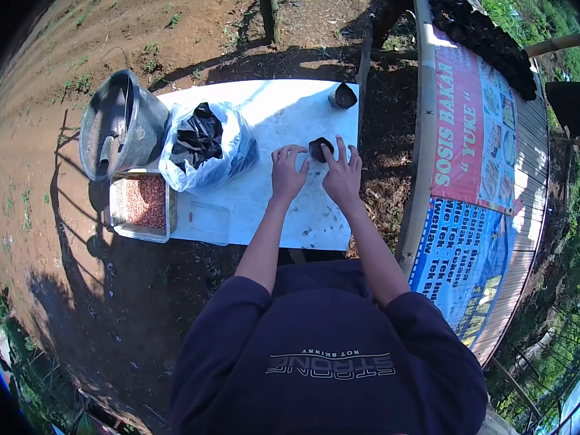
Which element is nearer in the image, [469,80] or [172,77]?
[469,80]

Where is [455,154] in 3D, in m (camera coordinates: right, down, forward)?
(0.483, -0.191, 0.506)

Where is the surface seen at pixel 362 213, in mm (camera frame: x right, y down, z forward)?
(149, -8, 443)

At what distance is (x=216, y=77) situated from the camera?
1.147 meters

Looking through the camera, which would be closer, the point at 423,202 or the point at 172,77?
the point at 423,202

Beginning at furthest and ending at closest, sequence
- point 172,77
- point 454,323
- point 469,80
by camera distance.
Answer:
1. point 172,77
2. point 454,323
3. point 469,80

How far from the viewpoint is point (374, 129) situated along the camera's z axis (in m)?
1.167

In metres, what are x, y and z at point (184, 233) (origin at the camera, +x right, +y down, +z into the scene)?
(-0.329, 0.048, 0.635)

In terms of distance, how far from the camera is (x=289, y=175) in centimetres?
48.2

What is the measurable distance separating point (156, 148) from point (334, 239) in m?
0.600

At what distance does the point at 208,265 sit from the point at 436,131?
143.2cm

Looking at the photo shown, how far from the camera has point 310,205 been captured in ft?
2.029

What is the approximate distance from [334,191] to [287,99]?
0.304 meters

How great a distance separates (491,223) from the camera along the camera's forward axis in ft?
1.763

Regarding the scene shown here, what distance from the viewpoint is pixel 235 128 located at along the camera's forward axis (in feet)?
1.364

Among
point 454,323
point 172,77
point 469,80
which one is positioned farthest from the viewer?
point 172,77

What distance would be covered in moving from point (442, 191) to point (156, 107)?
0.851 metres

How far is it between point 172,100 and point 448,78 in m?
0.935

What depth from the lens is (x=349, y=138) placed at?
22.30 inches

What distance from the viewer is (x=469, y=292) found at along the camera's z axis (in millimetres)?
588

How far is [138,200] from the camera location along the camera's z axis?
25.08 inches

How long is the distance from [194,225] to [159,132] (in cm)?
30.6

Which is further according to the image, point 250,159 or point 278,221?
point 250,159
